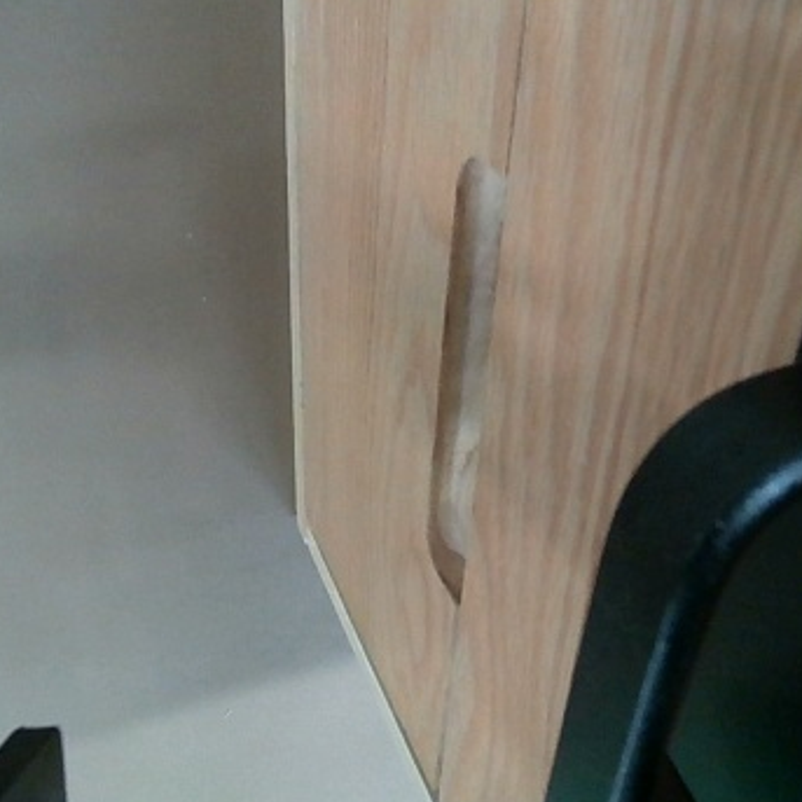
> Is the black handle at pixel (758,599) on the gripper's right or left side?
right
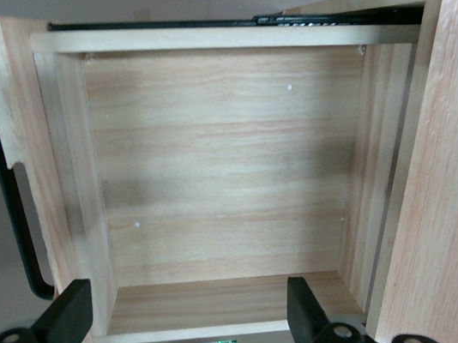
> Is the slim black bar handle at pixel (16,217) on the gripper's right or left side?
left
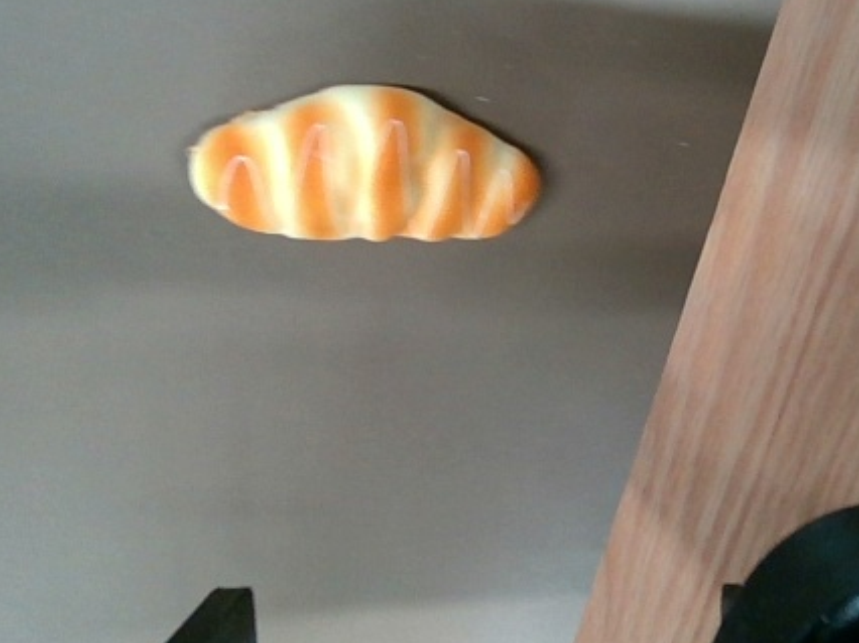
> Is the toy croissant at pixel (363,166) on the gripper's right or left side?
left
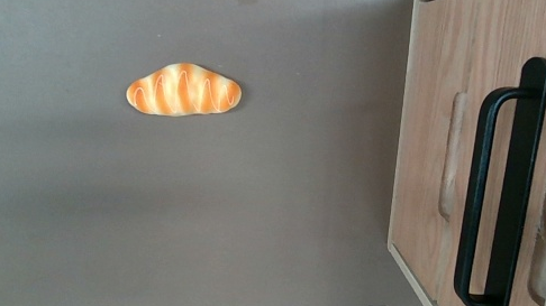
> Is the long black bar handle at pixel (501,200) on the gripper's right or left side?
right
